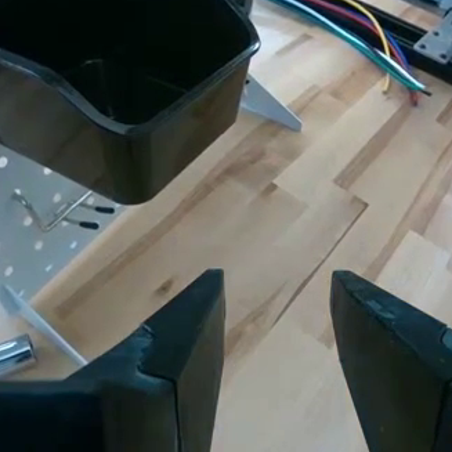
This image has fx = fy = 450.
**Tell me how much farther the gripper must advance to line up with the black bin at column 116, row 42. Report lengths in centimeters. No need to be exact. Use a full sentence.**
Only counting the approach direction, the black bin at column 116, row 42 is forward of the fingertip plane by 16 cm.

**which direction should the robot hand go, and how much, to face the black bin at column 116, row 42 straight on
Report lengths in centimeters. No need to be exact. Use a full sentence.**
Relative to where the gripper currently aims, the black bin at column 116, row 42 lies 8 cm to the left and 6 cm up.

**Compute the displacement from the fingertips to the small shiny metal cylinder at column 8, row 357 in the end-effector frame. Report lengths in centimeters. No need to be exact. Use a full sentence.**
From the current fingertip position, the small shiny metal cylinder at column 8, row 357 is reached by moving 16 cm to the left, 13 cm down and 14 cm forward.

